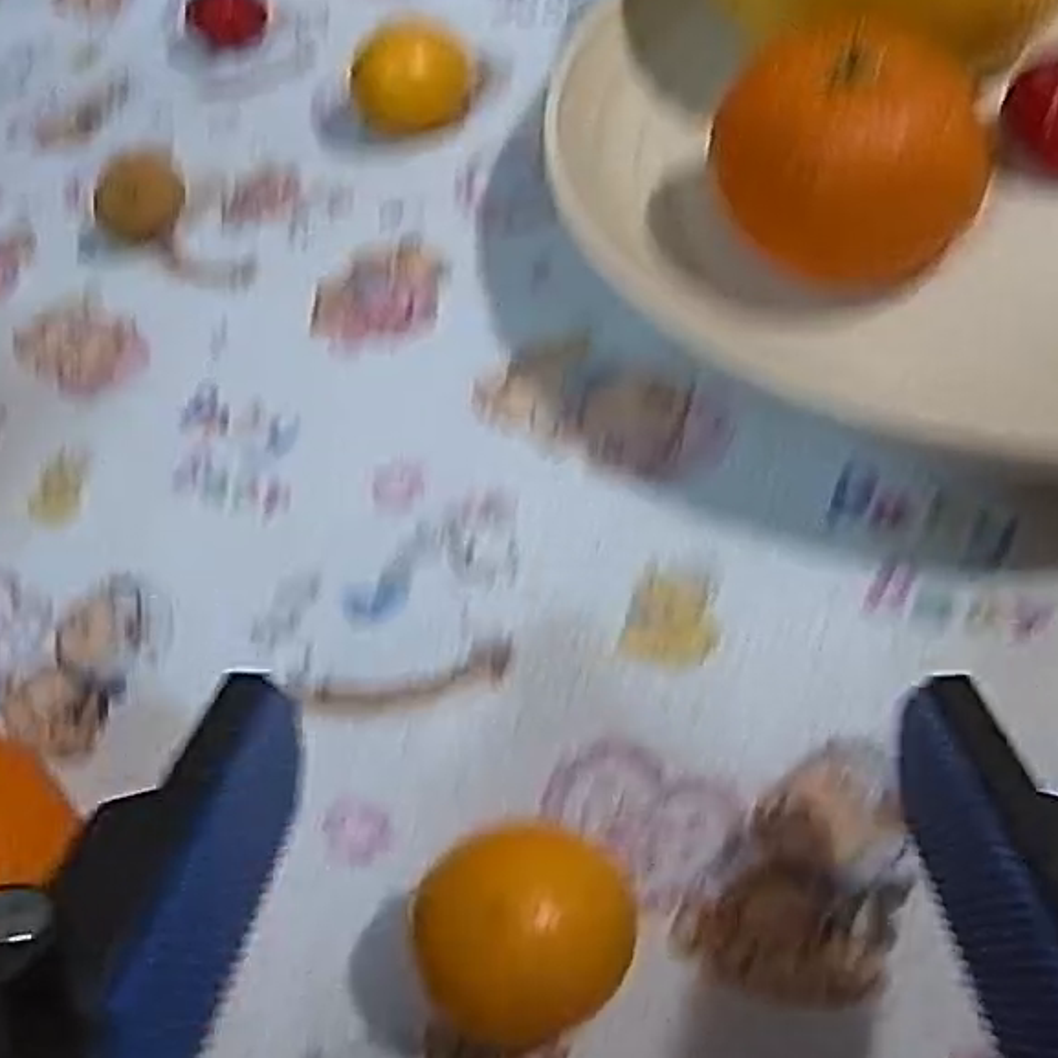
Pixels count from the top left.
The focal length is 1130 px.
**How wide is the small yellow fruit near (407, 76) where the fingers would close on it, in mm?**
31 millimetres

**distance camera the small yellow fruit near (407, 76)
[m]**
0.255 metres

